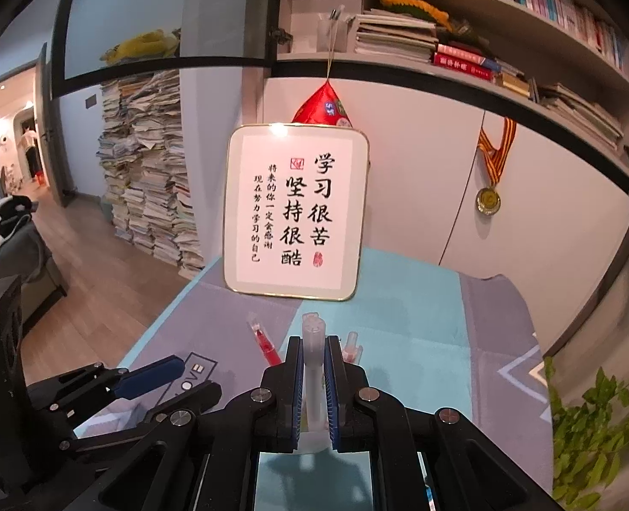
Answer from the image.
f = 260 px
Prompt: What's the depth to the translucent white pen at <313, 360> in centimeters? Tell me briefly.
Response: It's about 11.4 cm away.

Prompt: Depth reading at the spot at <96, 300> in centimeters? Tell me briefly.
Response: Close to 96.2 cm.

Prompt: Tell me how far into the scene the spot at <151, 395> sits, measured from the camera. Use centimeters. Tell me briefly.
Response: About 22.7 cm.

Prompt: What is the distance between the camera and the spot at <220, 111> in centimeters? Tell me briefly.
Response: Close to 57.2 cm.

